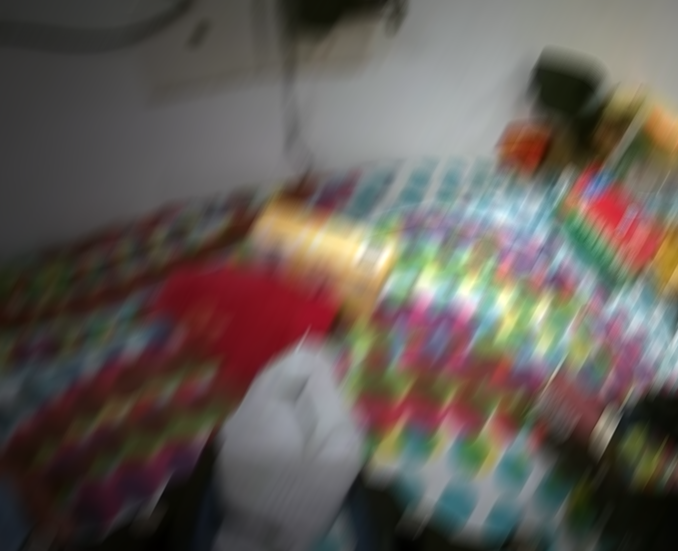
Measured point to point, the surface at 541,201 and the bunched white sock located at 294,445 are 406 mm apart.
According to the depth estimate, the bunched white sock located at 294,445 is 91 mm from the camera.
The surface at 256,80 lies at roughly 255 mm from the camera.
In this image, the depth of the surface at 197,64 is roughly 223 mm.
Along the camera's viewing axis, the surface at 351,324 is 249 mm out.
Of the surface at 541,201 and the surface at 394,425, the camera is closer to the surface at 394,425.
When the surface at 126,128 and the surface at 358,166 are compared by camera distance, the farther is the surface at 358,166.
